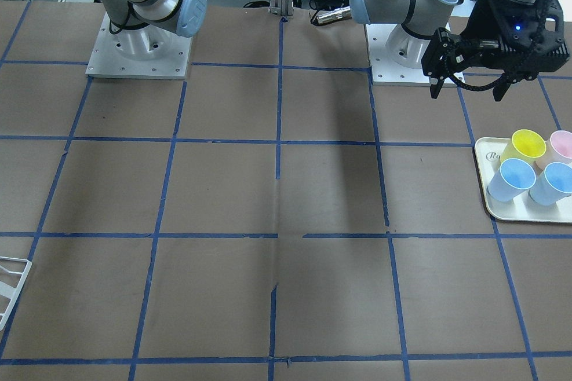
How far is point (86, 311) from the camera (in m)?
0.764
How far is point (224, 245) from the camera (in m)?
0.835
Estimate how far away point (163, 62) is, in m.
1.061
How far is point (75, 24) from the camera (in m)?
1.136
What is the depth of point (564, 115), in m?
1.050
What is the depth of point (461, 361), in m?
0.745
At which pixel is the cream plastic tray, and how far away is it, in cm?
(489, 151), 98.1 cm
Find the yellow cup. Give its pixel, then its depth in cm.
(525, 145), 93.7 cm
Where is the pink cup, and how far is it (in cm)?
(562, 146), 94.4 cm
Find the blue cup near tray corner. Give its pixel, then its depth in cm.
(513, 175), 90.5 cm
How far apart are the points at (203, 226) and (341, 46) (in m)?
0.633
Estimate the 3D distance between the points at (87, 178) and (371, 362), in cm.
71.3
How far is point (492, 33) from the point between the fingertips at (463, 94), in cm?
13.3
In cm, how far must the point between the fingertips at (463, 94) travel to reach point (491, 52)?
17.3
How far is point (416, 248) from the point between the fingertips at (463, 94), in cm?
38.0
